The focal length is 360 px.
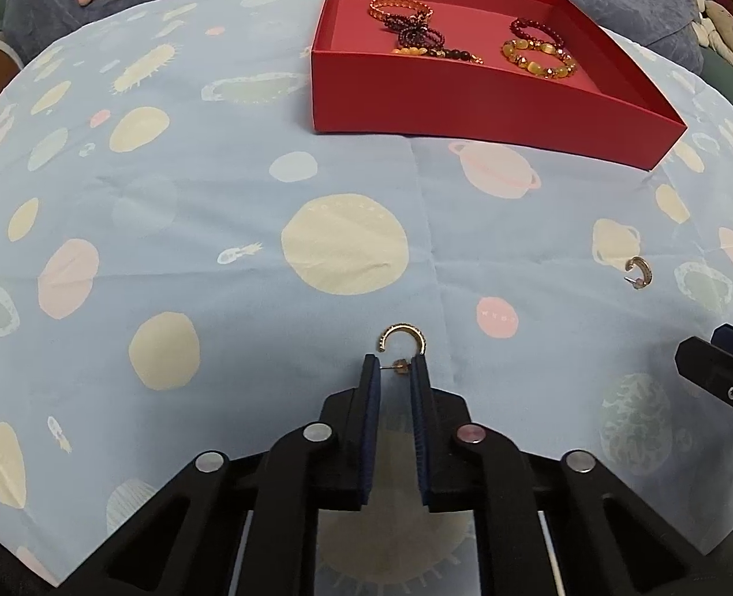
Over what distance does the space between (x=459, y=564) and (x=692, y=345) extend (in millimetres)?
129

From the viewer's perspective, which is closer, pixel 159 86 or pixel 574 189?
pixel 574 189

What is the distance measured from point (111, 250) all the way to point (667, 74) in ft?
2.107

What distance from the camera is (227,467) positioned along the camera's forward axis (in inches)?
2.75

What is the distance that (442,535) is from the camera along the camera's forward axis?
4.13 inches

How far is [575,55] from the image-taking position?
242 mm

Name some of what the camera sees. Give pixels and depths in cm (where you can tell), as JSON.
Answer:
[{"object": "gold hoop earring", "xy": [402, 341]}, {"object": "red box", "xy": [486, 108], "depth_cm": 15.6}]

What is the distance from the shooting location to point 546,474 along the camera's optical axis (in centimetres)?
6.9

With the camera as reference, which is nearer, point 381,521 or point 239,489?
point 239,489

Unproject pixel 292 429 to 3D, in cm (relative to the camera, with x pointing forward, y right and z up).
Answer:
(11.9, -2.7, -4.7)

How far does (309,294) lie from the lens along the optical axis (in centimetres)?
14.0

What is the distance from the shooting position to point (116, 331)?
12.8cm

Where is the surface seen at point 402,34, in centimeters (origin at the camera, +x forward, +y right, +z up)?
(21.5, 2.4, 20.0)

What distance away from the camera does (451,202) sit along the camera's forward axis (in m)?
0.161

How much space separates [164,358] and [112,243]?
7.1 centimetres

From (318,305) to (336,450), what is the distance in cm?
6.8

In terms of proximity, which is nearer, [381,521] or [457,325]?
[381,521]

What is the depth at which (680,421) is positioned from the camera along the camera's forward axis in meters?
0.119
